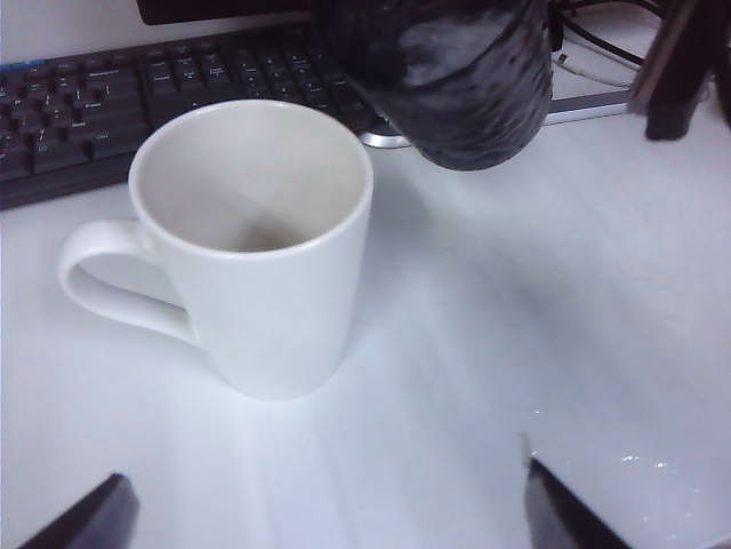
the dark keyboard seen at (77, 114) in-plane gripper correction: left by 191 mm, then up by 5 mm
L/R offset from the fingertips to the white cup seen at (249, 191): left by 49 mm
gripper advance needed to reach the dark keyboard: 287 mm
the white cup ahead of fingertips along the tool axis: 160 mm
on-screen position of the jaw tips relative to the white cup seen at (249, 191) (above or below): below
